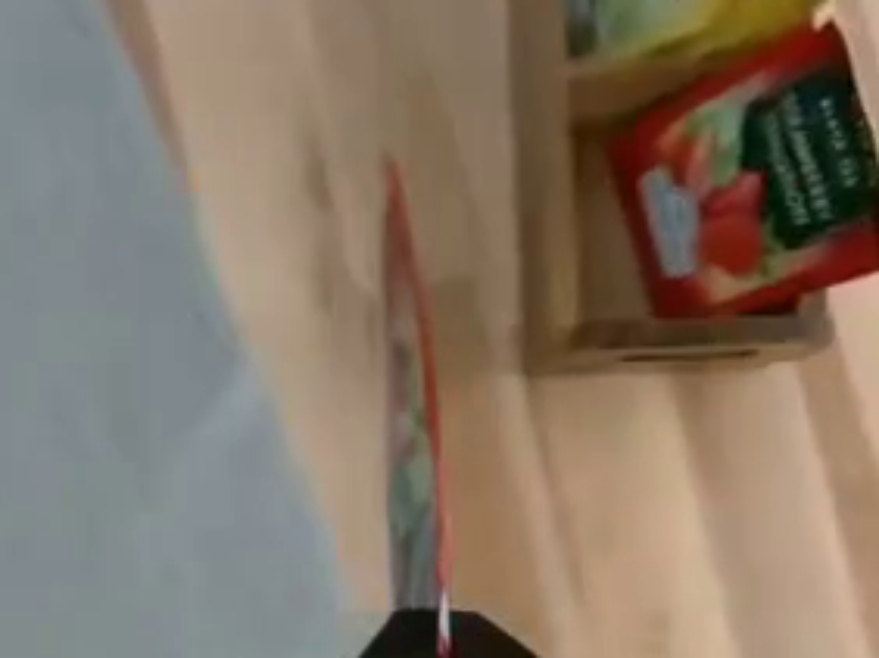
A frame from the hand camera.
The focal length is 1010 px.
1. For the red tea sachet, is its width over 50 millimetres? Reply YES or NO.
YES
